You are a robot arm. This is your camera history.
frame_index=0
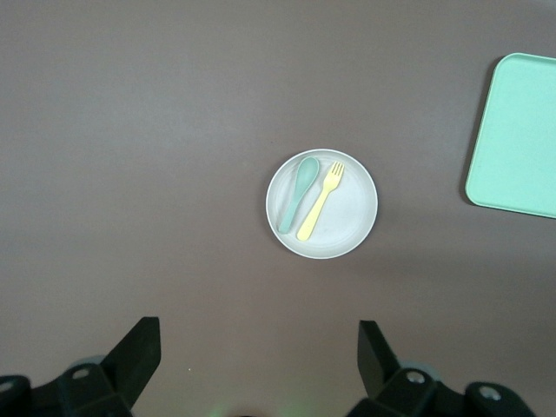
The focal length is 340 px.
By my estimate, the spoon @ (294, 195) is 24.2 in from the camera.
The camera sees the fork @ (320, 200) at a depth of 24.2 in.
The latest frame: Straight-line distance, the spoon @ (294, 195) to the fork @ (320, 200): 1.8 in.
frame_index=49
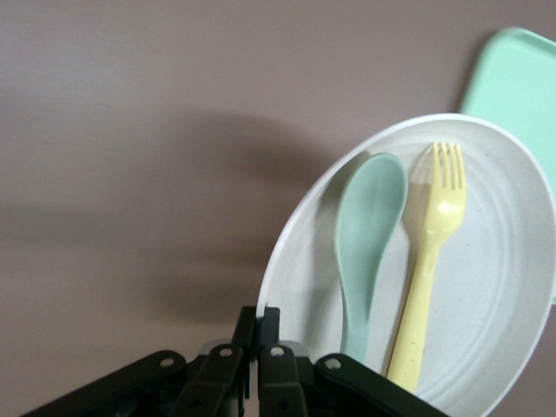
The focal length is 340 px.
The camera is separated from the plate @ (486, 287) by 8.2 in.
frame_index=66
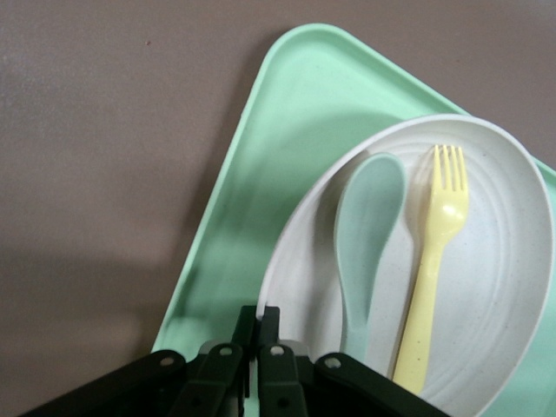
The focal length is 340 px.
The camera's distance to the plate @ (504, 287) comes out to 8.1 in.
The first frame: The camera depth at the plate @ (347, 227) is 24.8 in.
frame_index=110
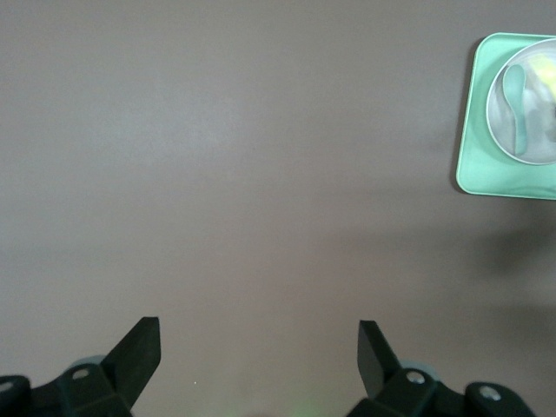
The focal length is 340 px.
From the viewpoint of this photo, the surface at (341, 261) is 24.8 in away.
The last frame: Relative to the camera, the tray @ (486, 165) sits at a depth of 23.3 in.
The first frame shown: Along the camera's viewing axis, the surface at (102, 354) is 26.7 in out.
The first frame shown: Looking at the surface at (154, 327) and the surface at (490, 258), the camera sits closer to the surface at (154, 327).
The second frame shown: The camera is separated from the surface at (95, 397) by 3.7 in.
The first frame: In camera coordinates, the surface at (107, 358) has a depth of 4.6 in.
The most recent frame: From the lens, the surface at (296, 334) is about 25.8 in away.
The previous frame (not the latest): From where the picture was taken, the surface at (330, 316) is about 7.0 in away.
